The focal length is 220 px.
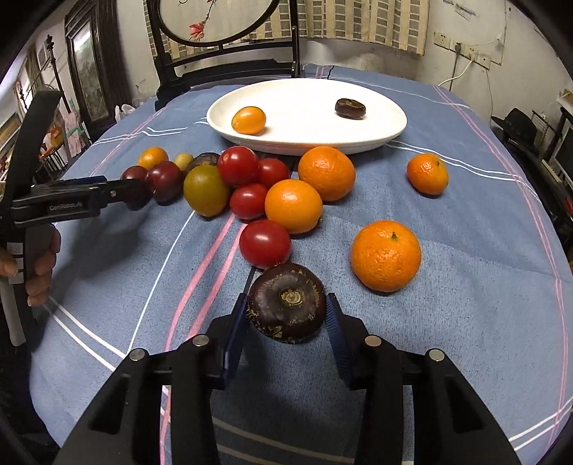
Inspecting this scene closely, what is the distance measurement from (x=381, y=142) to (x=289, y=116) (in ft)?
0.464

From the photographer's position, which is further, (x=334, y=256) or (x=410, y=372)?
(x=334, y=256)

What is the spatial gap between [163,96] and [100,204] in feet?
1.573

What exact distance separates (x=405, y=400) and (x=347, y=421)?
1.41 inches

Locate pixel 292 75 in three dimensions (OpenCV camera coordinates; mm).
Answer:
(9, -330, 342)

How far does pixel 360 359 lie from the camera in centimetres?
6.9

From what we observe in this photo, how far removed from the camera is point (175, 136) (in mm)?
273

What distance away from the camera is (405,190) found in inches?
7.10

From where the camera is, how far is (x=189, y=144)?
0.249 meters

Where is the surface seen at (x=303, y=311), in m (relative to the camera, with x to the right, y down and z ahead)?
(0.008, 0.034, 0.107)

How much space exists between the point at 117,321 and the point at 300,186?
6.59 inches

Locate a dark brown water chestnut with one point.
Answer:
(287, 308)

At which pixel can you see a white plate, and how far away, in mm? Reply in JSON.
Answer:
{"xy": [376, 122], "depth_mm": 247}

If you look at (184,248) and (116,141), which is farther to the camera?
(116,141)

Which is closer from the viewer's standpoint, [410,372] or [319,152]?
[410,372]

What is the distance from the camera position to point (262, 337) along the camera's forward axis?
0.385 ft

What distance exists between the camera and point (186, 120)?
1.026 ft

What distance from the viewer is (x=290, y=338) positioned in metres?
0.104

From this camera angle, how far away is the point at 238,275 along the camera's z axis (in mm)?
144

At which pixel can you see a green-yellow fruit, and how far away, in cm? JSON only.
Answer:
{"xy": [205, 190], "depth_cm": 15.3}

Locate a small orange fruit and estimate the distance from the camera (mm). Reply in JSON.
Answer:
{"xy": [248, 120], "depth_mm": 210}
